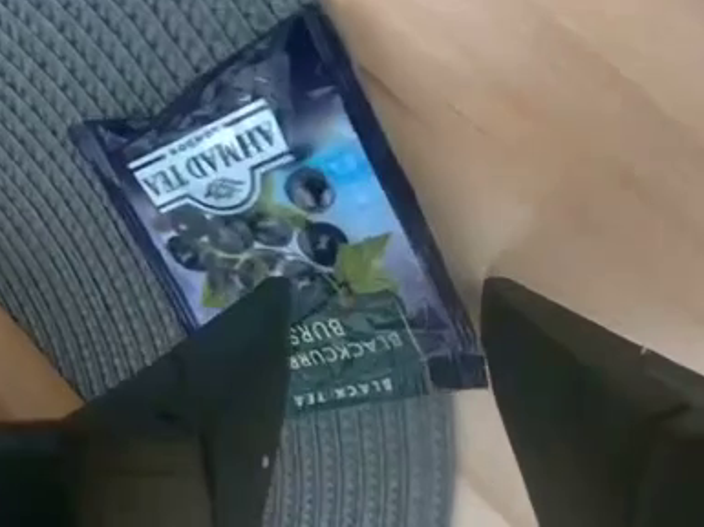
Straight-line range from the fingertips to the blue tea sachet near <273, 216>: 2.7 centimetres.
